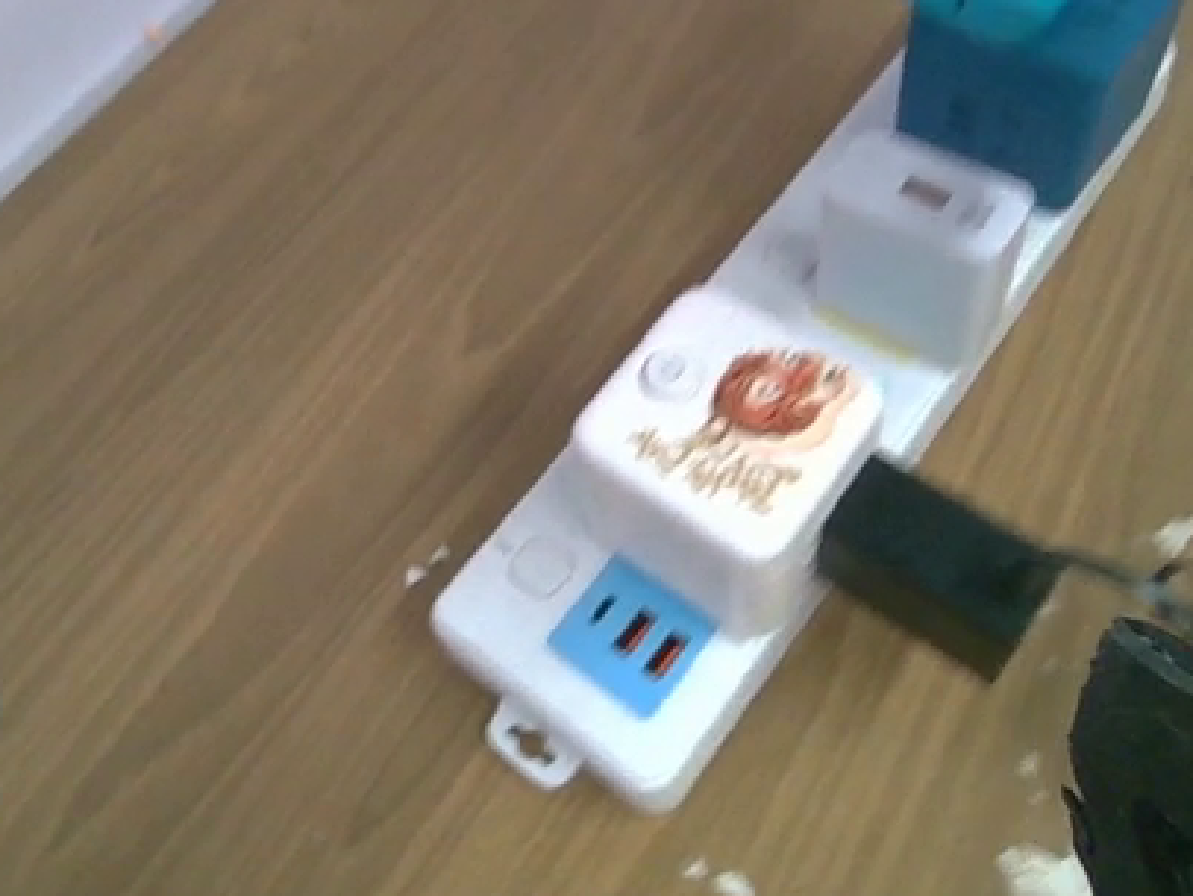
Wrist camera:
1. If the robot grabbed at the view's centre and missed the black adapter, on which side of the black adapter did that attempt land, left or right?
left
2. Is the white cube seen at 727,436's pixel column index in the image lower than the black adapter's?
yes
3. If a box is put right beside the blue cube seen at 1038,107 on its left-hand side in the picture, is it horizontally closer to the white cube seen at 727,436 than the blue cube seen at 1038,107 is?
yes
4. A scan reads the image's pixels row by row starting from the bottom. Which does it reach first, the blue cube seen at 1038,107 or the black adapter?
the black adapter
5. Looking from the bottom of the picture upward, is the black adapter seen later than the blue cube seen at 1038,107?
no
